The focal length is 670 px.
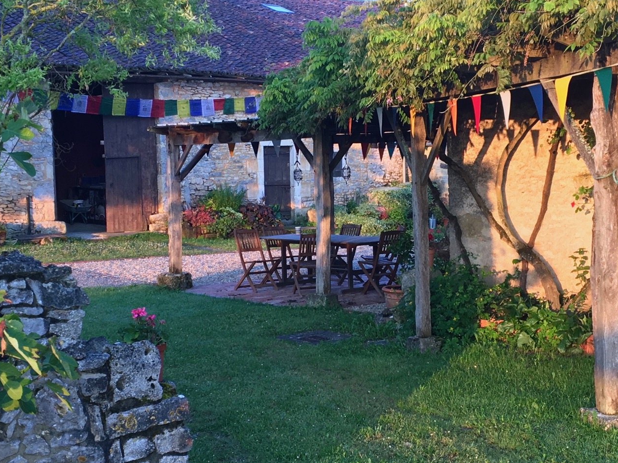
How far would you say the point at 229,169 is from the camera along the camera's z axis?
57.8 ft

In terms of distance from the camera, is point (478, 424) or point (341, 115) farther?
point (341, 115)

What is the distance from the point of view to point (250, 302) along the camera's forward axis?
29.1 feet

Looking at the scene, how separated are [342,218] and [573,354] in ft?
40.1

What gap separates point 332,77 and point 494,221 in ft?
7.24

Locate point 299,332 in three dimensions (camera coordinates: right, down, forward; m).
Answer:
(-0.10, 1.09, 7.21)

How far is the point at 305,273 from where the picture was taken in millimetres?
12303

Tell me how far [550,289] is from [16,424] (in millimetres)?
5065

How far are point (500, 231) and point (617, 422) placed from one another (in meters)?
2.84

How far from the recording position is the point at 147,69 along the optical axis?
50.6ft

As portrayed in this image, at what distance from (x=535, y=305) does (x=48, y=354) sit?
5.22 m

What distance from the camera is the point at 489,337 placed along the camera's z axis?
245 inches

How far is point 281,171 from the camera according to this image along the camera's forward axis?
18.8m

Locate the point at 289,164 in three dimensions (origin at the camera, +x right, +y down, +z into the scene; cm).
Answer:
(-54, -191, 1885)

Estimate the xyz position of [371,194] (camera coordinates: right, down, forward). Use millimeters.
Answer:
(1873, -1112, 19913)

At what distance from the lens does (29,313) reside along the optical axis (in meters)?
3.10

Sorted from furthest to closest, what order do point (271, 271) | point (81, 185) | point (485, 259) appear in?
point (81, 185) > point (271, 271) > point (485, 259)

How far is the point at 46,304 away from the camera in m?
3.13

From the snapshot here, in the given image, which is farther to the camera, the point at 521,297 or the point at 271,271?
the point at 271,271

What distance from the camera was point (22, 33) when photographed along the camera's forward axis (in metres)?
6.61

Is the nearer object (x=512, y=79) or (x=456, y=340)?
(x=512, y=79)

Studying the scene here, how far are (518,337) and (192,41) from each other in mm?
4771

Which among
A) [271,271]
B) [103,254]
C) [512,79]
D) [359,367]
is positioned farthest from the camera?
[103,254]
